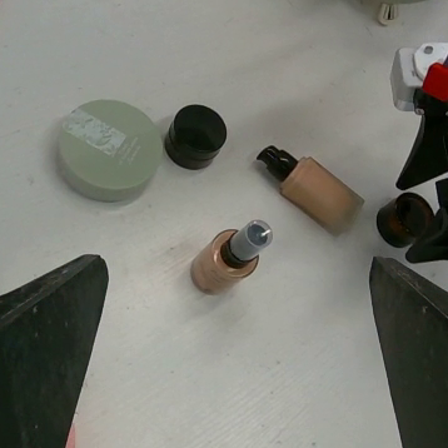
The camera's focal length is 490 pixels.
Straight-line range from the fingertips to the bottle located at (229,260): 18.8 cm.
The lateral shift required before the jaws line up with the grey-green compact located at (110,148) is 10.2 cm left.
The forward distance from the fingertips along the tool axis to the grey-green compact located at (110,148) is 18.6 cm.
